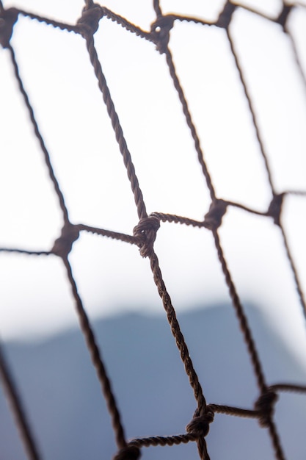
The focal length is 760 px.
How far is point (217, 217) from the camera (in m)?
0.457
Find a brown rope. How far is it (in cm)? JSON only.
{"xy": [116, 128], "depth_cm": 40.9}
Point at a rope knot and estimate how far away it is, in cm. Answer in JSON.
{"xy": [146, 234], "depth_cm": 40.8}
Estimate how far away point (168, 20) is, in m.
0.461
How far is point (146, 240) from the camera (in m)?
0.407
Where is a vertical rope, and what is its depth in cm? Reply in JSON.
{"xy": [96, 360], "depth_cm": 35.4}
